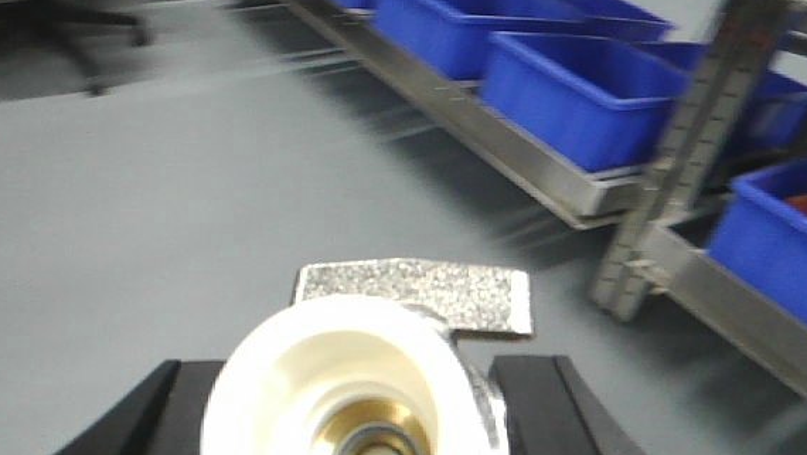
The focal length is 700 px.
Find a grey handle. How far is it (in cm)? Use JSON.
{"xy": [412, 295], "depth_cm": 12.5}
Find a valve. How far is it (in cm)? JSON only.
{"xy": [354, 441], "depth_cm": 10.7}
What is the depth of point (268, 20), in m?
2.651
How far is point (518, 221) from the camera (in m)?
1.860
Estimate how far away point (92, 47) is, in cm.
228.2
